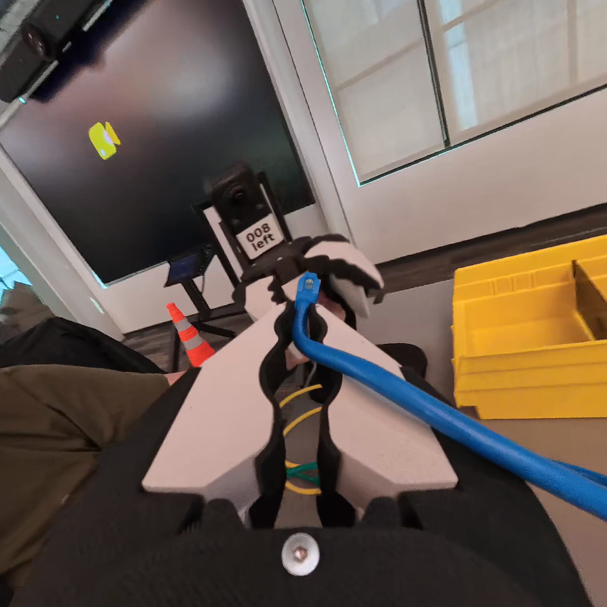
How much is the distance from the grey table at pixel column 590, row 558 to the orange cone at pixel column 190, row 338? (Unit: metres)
approx. 1.89 m
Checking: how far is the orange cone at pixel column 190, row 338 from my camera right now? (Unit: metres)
approx. 1.88 m
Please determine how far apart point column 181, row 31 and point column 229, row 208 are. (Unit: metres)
approx. 1.46 m
